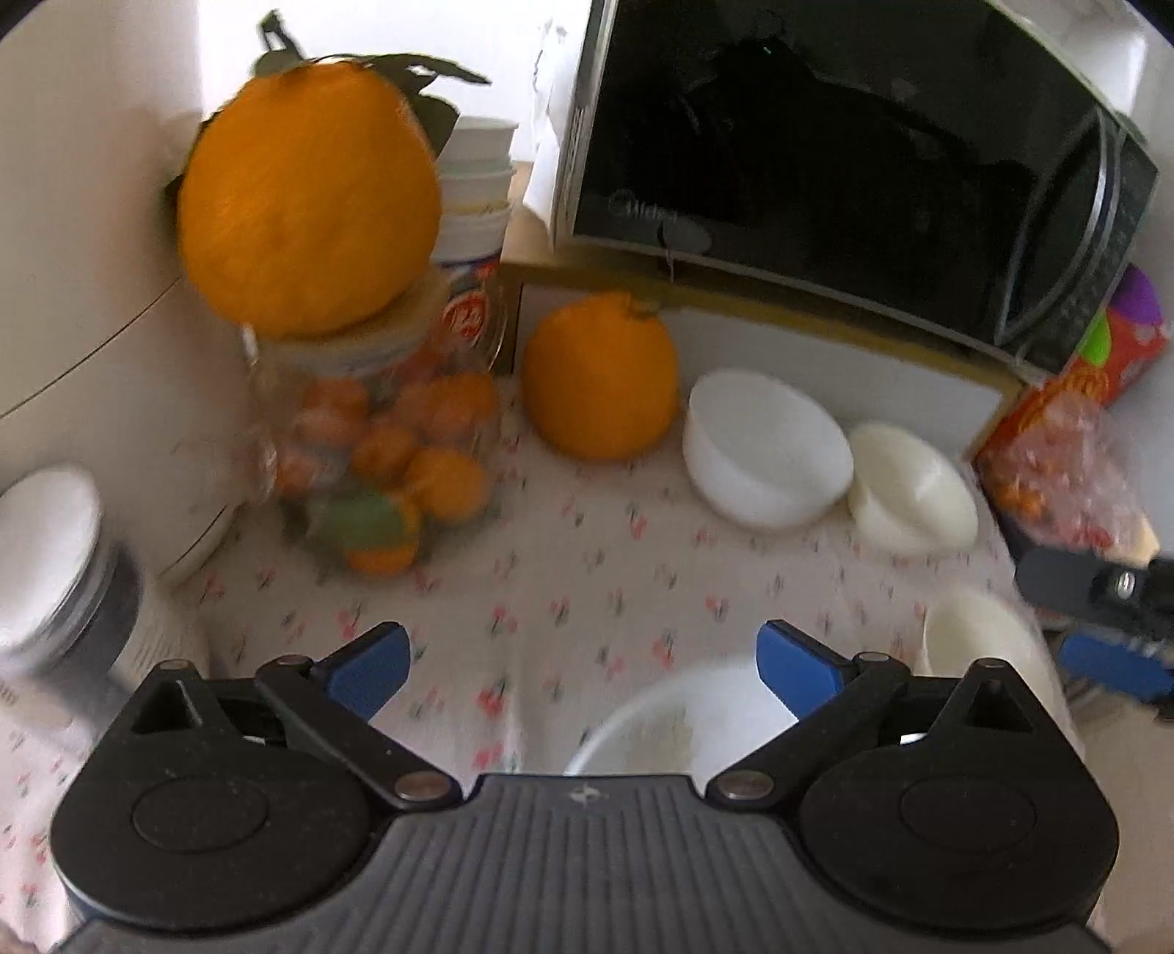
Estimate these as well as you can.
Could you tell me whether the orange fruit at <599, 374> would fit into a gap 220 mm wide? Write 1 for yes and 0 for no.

1

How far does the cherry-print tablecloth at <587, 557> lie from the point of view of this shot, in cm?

28.5

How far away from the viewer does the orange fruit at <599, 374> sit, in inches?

11.2

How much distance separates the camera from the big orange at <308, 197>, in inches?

4.8

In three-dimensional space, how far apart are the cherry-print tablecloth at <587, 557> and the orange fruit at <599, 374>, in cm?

9.6

